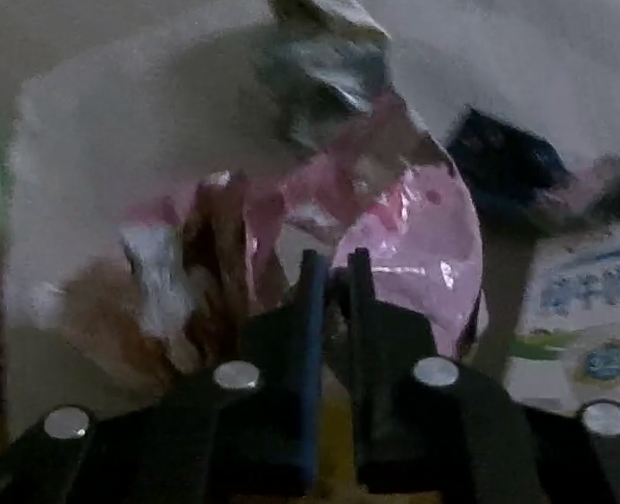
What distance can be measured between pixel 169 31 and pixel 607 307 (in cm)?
34.3

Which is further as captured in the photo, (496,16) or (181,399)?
(496,16)

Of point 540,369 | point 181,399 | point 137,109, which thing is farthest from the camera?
point 137,109

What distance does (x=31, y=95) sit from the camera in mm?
383

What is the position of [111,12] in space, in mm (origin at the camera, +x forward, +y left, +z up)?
(557, 233, 264)

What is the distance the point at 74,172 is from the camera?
1.129ft

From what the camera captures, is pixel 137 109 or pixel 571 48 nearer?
pixel 571 48

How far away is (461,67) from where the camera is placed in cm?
31.2

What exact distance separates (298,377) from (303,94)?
224mm

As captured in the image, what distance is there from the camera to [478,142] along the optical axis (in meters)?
0.270

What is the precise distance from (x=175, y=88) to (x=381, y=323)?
29.7cm

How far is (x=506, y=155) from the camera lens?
10.22 inches

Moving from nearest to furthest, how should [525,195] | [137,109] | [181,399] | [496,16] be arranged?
[181,399]
[525,195]
[496,16]
[137,109]

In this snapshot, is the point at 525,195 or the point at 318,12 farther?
the point at 318,12

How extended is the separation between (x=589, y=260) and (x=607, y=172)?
0.038 metres

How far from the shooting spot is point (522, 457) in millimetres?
66

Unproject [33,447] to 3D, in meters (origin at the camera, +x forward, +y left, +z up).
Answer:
(0.071, 0.040, -0.031)

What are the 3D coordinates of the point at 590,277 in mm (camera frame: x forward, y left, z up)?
(201, -111, -15)

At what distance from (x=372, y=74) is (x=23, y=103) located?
0.912 feet

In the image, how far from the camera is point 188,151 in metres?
0.331

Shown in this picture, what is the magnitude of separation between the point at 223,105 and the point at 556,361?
25.3cm

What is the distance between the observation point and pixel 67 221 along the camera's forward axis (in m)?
0.329

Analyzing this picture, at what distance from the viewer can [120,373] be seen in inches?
10.20
